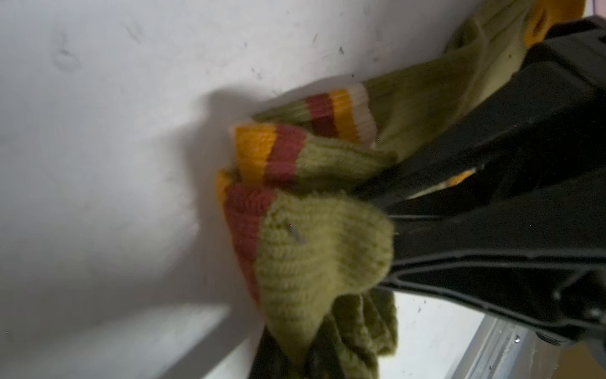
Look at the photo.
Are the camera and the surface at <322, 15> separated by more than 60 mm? Yes
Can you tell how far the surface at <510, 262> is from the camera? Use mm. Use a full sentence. From the lens, the surface at <510, 262> is about 73 mm away.
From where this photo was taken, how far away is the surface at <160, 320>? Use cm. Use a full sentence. Looking through the camera, the surface at <160, 320> is about 8.0 cm away.
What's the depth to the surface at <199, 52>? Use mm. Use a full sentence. The surface at <199, 52> lies at roughly 63 mm from the camera.
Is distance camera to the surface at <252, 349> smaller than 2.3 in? No
